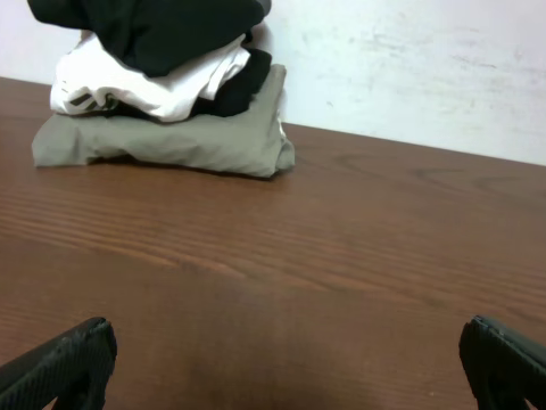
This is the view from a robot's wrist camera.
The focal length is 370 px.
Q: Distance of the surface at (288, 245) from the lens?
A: 15 in
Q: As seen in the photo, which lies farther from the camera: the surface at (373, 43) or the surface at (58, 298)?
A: The surface at (373, 43)
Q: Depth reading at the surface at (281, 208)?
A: 17 in
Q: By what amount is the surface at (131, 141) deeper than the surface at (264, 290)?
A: 4 in
